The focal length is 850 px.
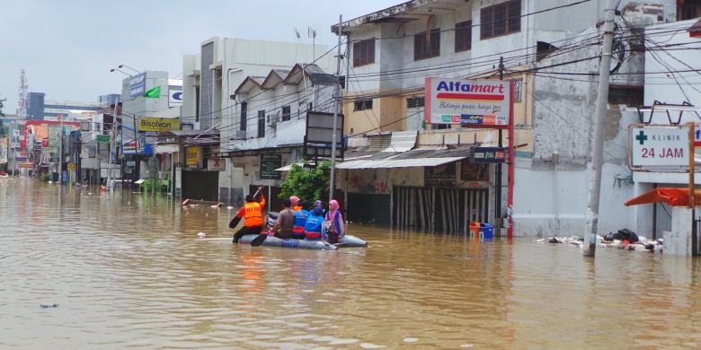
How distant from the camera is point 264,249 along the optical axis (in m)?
21.0

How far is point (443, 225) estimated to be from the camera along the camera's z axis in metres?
32.2

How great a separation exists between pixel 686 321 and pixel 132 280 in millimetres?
8922

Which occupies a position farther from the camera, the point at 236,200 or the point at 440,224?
the point at 236,200

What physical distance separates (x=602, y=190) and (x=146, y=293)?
65.7ft

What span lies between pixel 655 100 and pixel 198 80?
1638 inches

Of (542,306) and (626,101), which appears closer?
(542,306)

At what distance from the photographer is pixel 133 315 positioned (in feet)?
36.3

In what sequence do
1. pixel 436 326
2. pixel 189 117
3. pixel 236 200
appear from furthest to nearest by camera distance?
pixel 189 117, pixel 236 200, pixel 436 326

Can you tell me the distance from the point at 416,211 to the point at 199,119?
104 ft

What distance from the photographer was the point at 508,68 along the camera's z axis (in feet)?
98.1

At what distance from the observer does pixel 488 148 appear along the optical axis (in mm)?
27000

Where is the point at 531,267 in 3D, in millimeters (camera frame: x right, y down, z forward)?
(3944, 2026, 18594)

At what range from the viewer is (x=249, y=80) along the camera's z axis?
50.2 meters

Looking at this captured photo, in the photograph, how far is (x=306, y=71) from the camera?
43.0 metres

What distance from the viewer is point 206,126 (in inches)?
2388

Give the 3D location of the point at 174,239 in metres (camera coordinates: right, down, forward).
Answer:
(-5.12, 1.87, 24.89)

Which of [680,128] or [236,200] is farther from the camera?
[236,200]

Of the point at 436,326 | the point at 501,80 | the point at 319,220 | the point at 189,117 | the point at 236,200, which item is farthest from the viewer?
the point at 189,117

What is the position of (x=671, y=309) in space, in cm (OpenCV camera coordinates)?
(480, 201, 1276)

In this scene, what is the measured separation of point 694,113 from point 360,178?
559 inches

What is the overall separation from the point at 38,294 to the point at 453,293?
648 centimetres

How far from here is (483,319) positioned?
11.4 m
